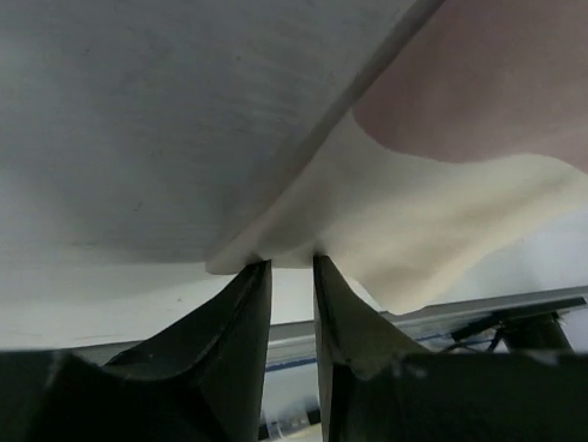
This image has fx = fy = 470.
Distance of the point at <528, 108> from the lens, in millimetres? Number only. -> 102
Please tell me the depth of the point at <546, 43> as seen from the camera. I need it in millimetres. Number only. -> 87
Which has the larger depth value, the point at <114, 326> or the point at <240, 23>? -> point at <114, 326>
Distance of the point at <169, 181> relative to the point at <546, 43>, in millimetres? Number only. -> 78
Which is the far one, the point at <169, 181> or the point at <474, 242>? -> point at <474, 242>
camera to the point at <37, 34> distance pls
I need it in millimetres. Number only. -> 59
